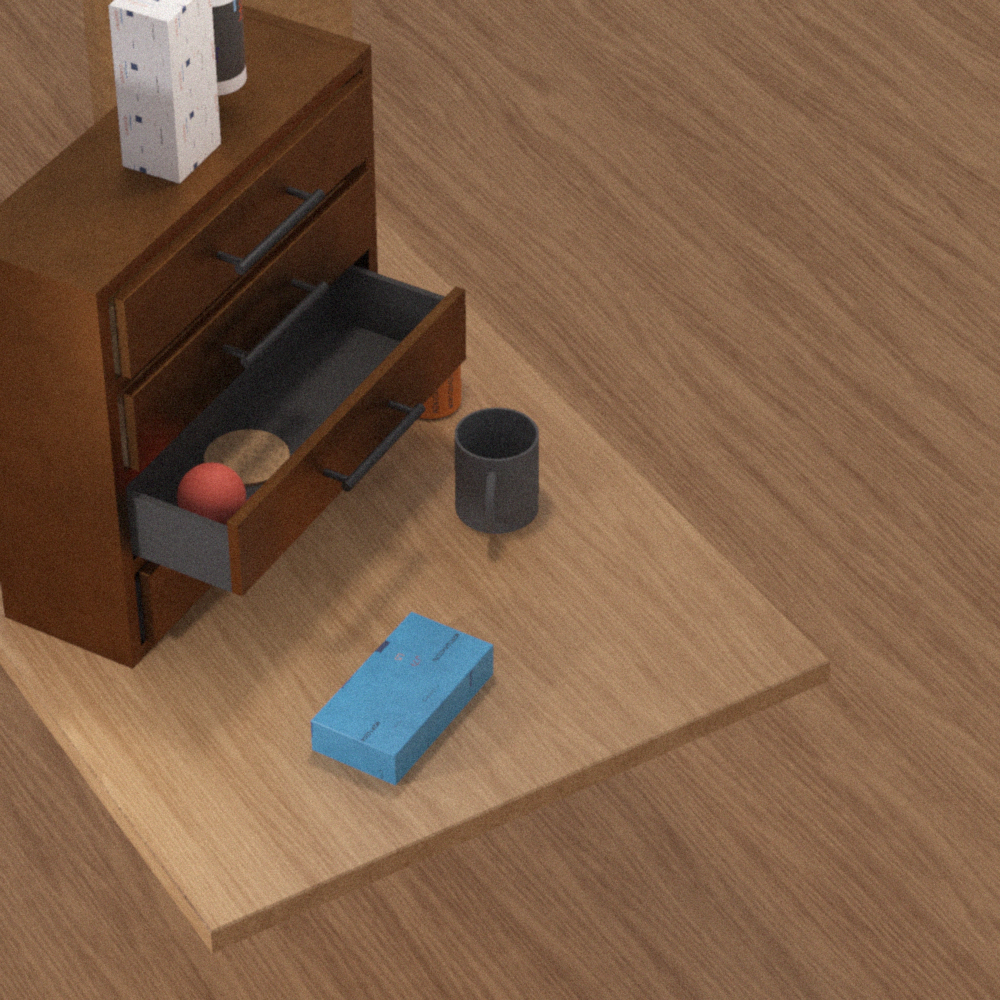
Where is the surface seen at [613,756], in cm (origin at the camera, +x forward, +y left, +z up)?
(320.4, -10.9, -24.6)

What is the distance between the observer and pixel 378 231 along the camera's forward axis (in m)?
3.862

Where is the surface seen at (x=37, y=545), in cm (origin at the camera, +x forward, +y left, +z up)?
(325.8, 45.1, -4.4)

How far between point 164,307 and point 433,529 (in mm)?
483

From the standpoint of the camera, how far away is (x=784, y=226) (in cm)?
501.5

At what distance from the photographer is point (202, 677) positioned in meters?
3.287

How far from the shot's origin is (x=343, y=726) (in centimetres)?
317.6

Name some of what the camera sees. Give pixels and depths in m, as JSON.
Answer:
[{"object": "coaster", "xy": [249, 454], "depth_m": 3.339}, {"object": "box", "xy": [402, 698], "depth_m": 3.205}]

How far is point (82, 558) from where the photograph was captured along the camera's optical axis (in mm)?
3234

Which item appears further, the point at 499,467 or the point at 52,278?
the point at 499,467

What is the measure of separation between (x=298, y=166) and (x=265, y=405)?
0.285 m

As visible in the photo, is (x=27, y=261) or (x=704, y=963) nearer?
(x=27, y=261)

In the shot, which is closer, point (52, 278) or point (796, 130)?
point (52, 278)

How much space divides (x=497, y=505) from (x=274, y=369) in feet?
0.884

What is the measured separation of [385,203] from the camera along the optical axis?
5.062m

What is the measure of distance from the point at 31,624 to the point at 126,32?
63.5 centimetres

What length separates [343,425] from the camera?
325.8cm

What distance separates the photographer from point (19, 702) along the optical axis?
4.226 m
